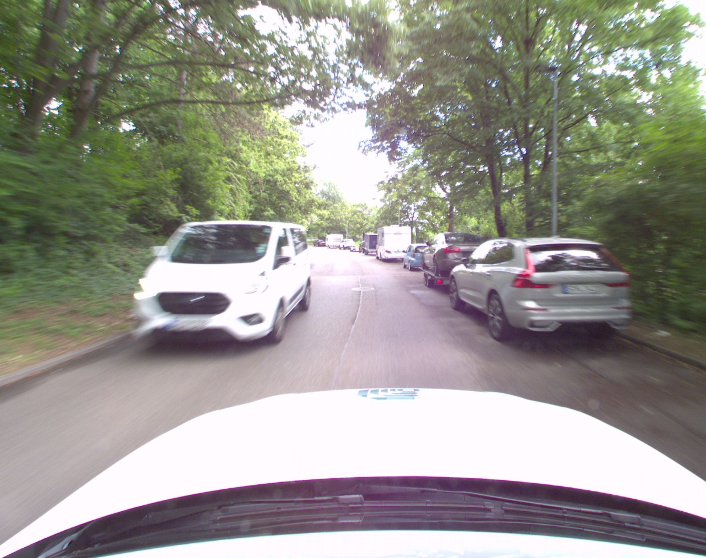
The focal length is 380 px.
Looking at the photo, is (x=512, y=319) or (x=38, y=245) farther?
(x=38, y=245)

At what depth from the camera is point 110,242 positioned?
37.3ft

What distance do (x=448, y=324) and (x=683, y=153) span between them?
15.2 feet

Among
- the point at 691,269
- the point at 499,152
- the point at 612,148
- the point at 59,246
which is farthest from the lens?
the point at 499,152

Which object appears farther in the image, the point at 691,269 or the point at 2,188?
the point at 2,188

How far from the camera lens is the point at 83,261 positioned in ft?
28.6

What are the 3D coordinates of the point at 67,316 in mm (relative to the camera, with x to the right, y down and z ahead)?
(-4728, 585, 6932)

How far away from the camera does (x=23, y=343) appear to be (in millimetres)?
5689

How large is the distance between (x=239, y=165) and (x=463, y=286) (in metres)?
14.2

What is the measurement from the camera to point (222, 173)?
14.8 m

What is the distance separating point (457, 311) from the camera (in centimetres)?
860

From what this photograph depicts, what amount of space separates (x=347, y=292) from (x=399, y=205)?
25519mm

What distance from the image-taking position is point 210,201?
564 inches

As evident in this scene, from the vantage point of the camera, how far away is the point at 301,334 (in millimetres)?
6760

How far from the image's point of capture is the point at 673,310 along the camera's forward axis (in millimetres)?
5846

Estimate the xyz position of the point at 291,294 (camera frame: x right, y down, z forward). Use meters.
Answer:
(-1.09, 0.26, 7.18)

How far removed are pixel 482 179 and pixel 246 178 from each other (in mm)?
11916

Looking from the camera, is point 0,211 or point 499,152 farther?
point 499,152

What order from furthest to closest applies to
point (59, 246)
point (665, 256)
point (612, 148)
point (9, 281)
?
point (612, 148)
point (59, 246)
point (9, 281)
point (665, 256)

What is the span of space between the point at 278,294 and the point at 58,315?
12.3 feet

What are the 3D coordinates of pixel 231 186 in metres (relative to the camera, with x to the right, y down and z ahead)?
(-5.44, -4.19, 17.66)

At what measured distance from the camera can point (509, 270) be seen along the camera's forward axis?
571cm

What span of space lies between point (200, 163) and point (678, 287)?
16043mm
